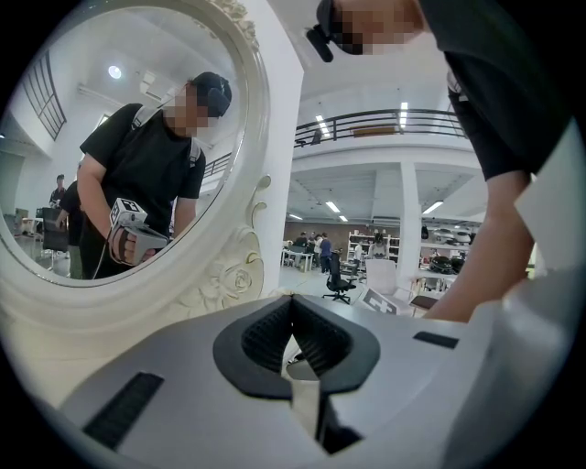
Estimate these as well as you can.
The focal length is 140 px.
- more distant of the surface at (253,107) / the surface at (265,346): The surface at (253,107)
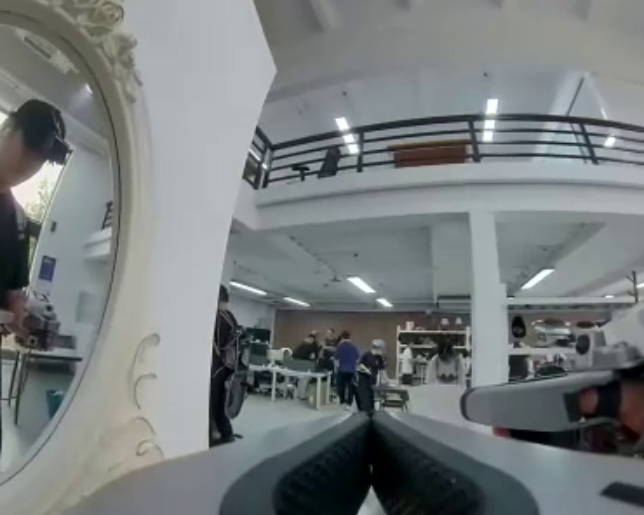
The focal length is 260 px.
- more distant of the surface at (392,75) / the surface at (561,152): The surface at (392,75)
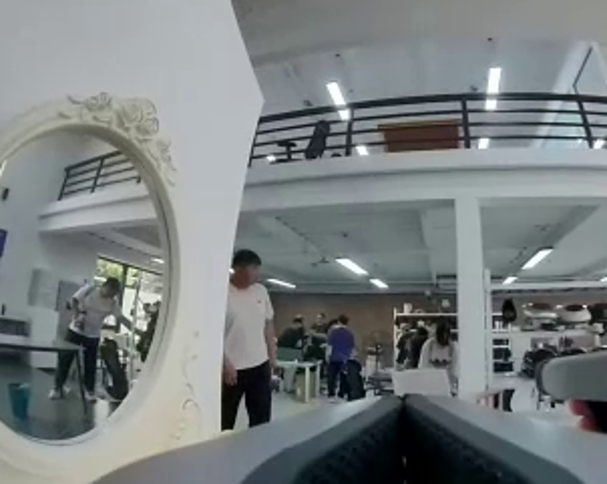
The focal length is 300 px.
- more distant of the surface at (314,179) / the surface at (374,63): The surface at (374,63)
